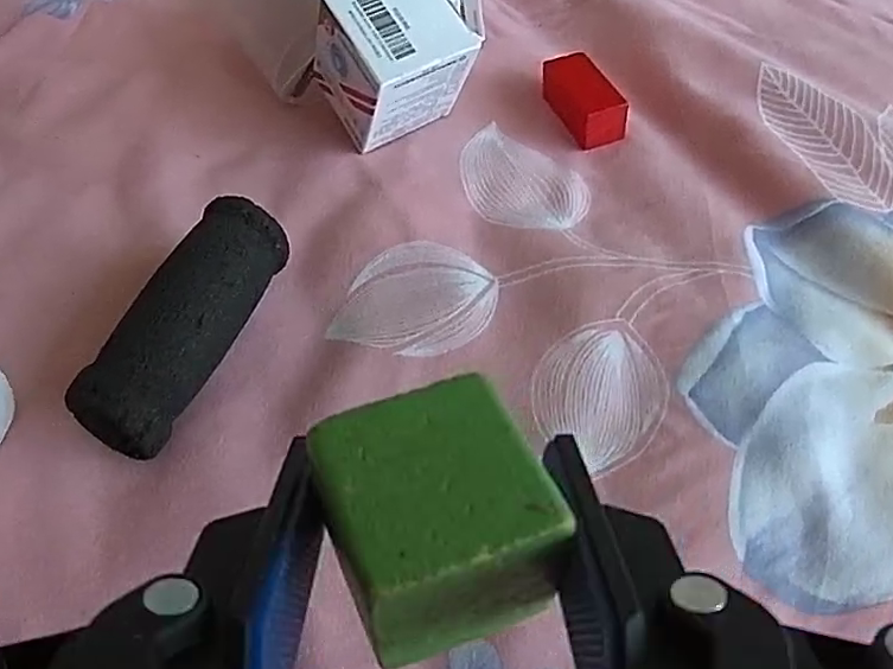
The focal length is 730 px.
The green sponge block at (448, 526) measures 3 centimetres across.
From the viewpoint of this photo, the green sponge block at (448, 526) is 9 centimetres away.
